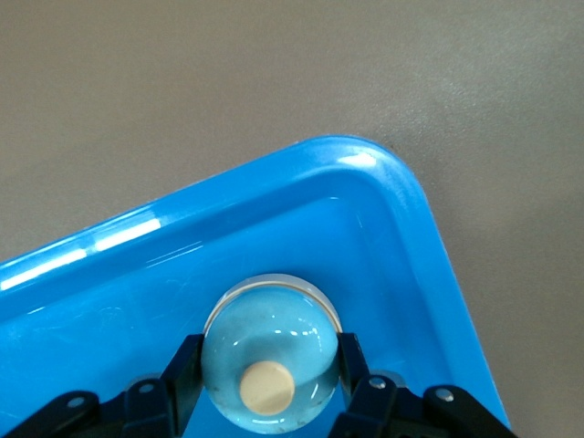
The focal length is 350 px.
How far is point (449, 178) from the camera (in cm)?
16.6
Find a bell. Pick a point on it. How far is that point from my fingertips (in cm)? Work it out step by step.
Where the fingertips would meet: at (270, 349), depth ≈ 16.4 cm
Bell: at (274, 329), depth ≈ 13.3 cm
Ahead = object depth - fingertip depth = 13.3 - 16.4 = -3.1 cm
Right of the fingertips ≈ 0.3 cm
Down from the fingertips ≈ -1.9 cm
Total distance = sqrt(ahead^2 + right^2 + down^2) = sqrt((-3.1)^2 + 0.3^2 + (-1.9)^2) = 3.6 cm
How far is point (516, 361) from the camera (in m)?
0.169
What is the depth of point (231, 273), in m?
0.173
